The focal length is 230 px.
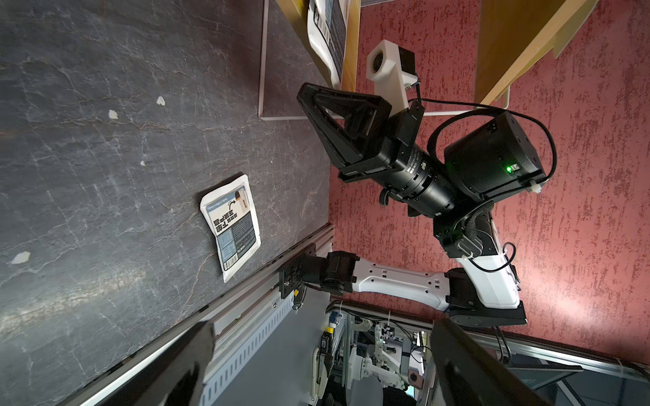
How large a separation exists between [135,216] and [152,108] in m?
0.10

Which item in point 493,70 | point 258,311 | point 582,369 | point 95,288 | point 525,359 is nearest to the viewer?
point 95,288

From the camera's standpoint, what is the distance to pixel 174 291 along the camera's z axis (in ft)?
0.86

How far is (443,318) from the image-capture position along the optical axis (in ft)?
0.30

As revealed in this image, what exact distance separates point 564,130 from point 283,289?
33.70 inches

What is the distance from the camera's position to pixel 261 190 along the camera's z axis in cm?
41.4

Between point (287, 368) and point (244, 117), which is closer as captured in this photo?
point (244, 117)

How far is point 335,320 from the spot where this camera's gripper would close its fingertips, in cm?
91.5

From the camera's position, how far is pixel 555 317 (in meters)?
0.69

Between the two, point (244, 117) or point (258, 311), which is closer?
point (244, 117)

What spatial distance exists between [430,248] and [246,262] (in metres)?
0.64

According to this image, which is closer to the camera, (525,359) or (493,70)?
(493,70)

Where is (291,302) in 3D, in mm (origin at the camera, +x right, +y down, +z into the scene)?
(-76, 233, 563)

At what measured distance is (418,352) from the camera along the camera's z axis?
0.81 m

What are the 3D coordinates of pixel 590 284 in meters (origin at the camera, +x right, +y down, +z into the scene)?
(0.767, 0.222, 0.650)

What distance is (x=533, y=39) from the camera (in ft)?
0.56

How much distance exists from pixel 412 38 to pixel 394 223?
57.0cm

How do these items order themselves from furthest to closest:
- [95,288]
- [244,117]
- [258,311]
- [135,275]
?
[258,311] > [244,117] > [135,275] > [95,288]

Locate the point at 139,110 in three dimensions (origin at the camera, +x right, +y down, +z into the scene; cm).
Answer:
(-17.2, -8.0, 21.4)

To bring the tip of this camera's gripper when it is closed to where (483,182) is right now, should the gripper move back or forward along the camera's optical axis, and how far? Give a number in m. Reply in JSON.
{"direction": "forward", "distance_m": 0.123}

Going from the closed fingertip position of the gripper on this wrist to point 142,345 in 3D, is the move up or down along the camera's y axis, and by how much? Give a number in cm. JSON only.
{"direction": "down", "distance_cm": 8.7}

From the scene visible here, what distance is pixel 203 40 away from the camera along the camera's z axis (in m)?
0.28

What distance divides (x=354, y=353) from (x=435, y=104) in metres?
1.25

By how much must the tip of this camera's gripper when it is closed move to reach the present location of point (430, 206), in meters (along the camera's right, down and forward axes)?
(0.121, -0.044, 0.161)

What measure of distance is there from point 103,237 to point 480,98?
422mm

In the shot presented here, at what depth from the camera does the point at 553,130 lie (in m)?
0.64

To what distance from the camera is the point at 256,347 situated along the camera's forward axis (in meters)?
0.42
